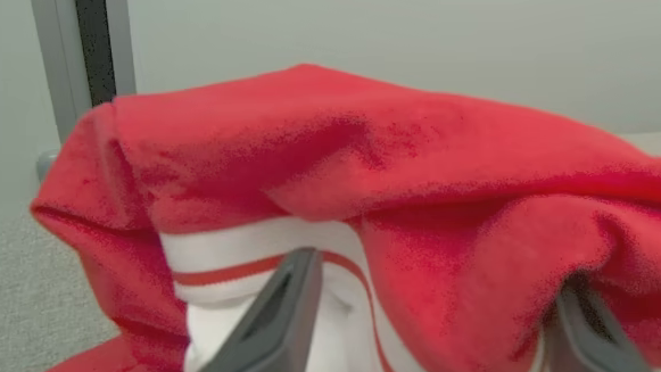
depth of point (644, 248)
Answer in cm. Point (644, 248) sits about 8.5 cm away.
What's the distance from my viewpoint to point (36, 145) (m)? The depth is 0.602 m.
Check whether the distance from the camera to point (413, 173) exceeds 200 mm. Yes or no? No.
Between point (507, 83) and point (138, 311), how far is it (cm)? About 69.8 cm.
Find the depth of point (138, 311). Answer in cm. It's 15.2 cm away.
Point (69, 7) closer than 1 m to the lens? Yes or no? Yes.
